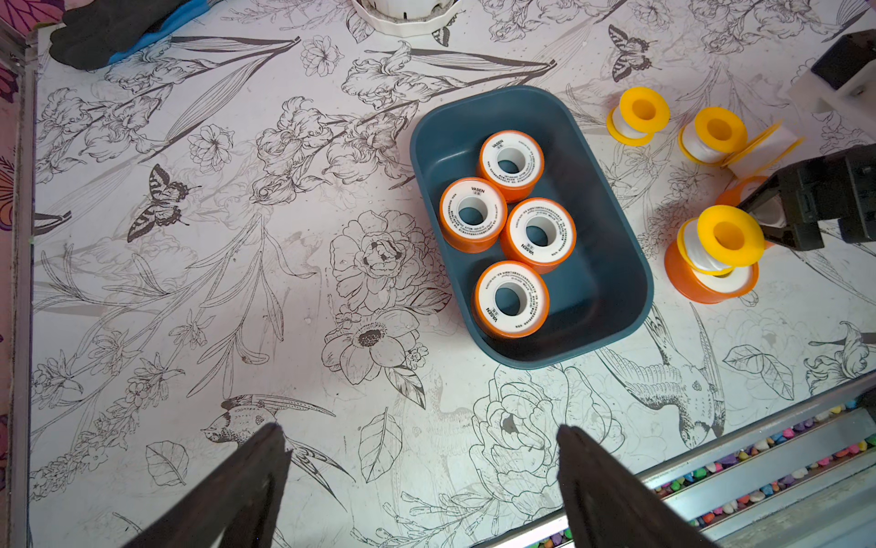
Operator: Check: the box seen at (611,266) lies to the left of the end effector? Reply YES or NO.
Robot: NO
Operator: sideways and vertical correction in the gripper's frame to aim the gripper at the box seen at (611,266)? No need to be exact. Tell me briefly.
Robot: Move 18 cm to the right and 4 cm down.
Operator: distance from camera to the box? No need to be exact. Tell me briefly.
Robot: Estimated at 29 cm.
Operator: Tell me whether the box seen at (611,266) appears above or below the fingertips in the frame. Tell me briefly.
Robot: The box seen at (611,266) appears above the fingertips in the frame.
